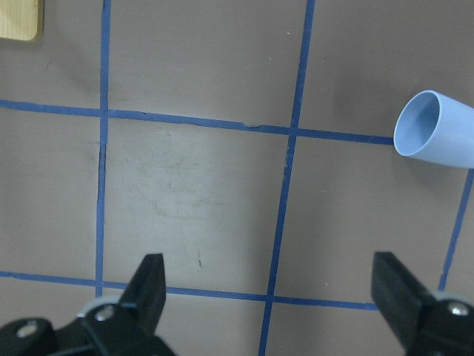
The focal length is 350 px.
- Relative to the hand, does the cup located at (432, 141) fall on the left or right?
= right
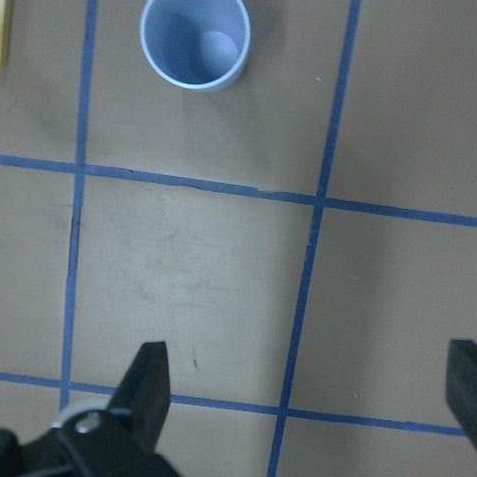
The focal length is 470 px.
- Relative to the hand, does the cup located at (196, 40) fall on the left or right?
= left
